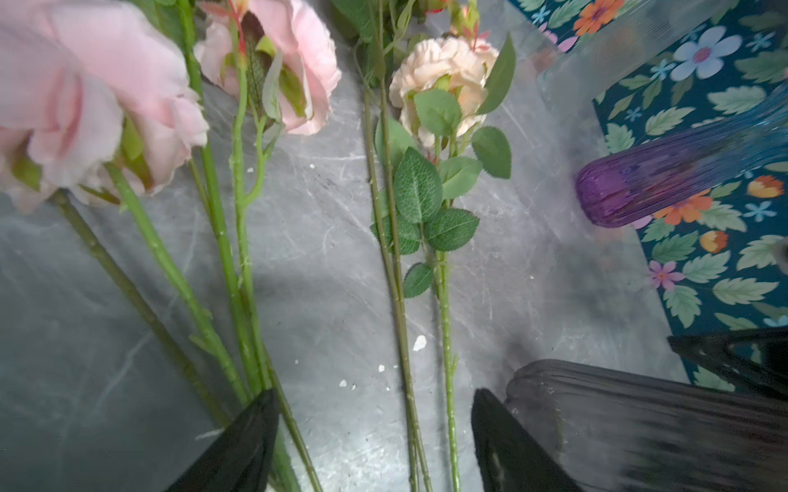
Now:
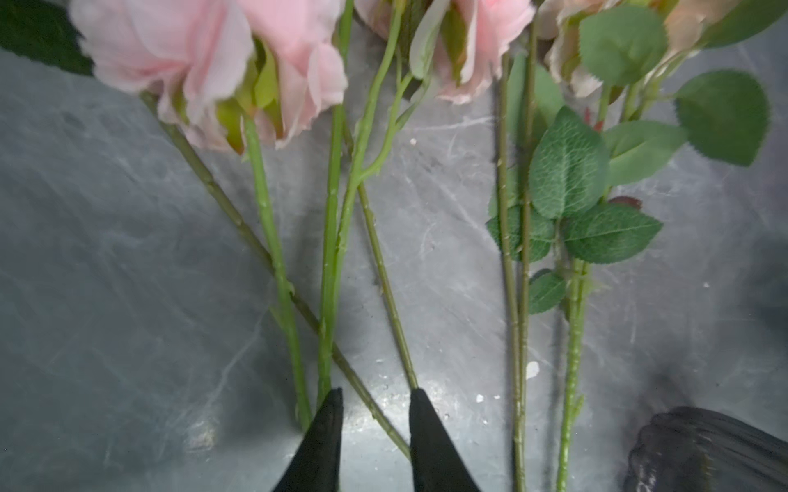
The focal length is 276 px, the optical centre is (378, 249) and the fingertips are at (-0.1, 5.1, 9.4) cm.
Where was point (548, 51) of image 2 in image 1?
[400, 114]
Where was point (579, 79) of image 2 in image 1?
[423, 134]
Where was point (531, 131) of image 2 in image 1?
[390, 161]
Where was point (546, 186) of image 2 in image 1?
[407, 199]
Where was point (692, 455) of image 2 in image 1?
[547, 392]
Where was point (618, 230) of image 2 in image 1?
[456, 225]
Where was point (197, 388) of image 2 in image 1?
[96, 372]
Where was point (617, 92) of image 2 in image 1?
[445, 142]
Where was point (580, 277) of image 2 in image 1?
[441, 263]
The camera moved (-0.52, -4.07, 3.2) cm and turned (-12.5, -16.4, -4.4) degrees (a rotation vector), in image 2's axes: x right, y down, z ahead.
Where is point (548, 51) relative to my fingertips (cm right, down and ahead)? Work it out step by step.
Match in image 1: (400, 114)
Lens distortion: small, but non-square pixels can throw off triangulation
Depth ≈ 15.8 cm
Right of the camera ≈ 9.8 cm
Down from the camera ≈ -10.7 cm
From the fingertips = (right, down, depth) - fingertips = (9.8, -10.7, 15.8) - (-0.1, 5.1, 9.4) = (9.9, -15.8, 6.4) cm
Would the fingertips close on that exact spot? no
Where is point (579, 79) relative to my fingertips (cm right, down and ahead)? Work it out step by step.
Match in image 1: (423, 134)
Lens distortion: small
Corrected for the turn = (423, 134) rotated by (12.5, 16.4, 4.4) degrees = (538, 45)
Shift in x = 538 - 579 = -41 px
Pixels from centre = 538 - 378 = 160 px
Depth = (focal length × move right - pixels from centre × move ahead) / shift = (276 × (-0.52) - 160 × 3.2) / (-41) = (-143.52 - 512) / (-41) = -655.52 / (-41) = 16.0 cm
Right of the camera ≈ 11.7 cm
Down from the camera ≈ -9.3 cm
From the fingertips = (right, down, depth) - fingertips = (11.7, -9.3, 16.0) - (-0.1, 5.1, 9.4) = (11.8, -14.4, 6.6) cm
Would the fingertips close on that exact spot? no
